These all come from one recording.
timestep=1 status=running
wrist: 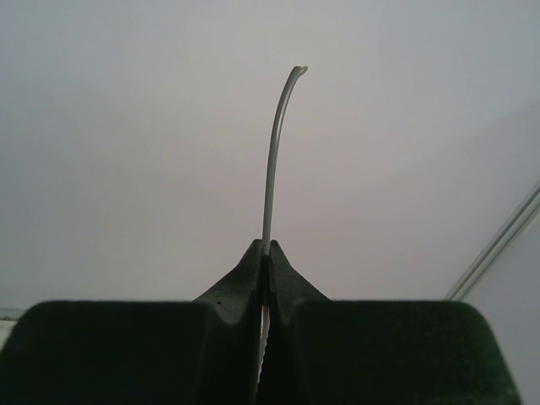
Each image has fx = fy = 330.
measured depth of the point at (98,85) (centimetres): 53
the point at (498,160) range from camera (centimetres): 75
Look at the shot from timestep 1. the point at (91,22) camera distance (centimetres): 48
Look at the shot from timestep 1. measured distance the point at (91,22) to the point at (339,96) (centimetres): 41
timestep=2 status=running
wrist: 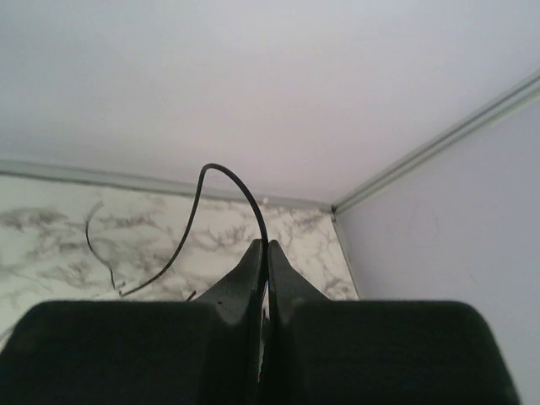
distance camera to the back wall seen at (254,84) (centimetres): 52
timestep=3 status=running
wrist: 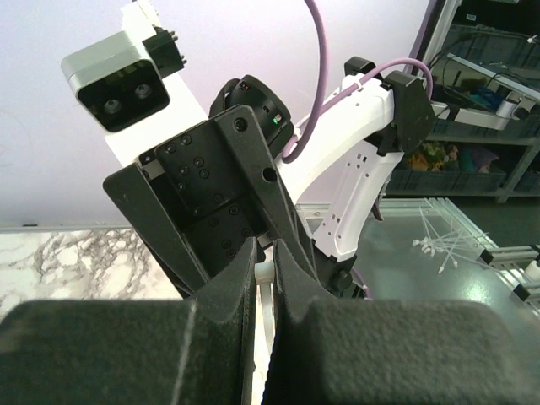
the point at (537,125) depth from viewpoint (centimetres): 231
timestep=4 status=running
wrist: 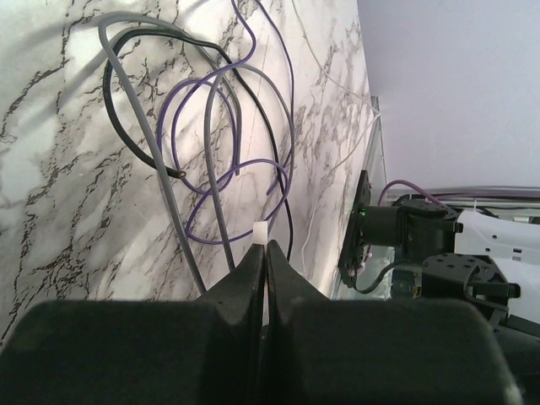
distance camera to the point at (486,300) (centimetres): 28
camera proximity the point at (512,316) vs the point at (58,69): point at (58,69)
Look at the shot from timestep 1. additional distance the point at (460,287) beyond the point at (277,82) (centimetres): 39
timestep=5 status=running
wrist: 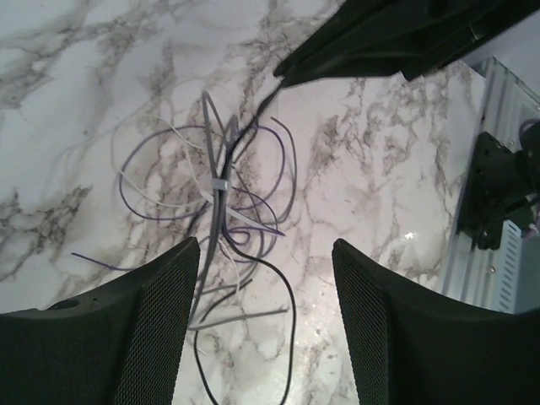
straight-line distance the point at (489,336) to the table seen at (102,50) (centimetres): 41
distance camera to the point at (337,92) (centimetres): 46
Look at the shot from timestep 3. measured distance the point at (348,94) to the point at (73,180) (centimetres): 64
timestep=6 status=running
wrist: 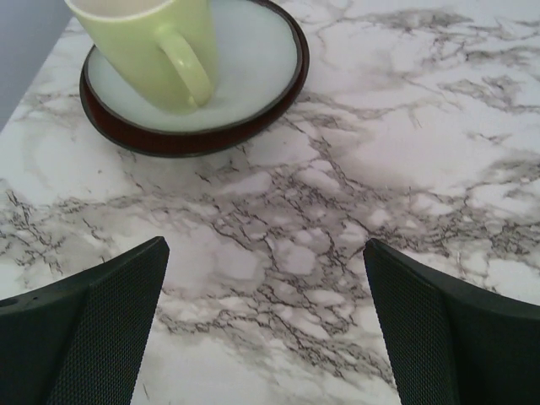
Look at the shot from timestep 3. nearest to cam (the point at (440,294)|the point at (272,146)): point at (272,146)
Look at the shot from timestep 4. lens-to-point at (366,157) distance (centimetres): 59
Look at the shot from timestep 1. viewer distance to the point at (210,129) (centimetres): 60
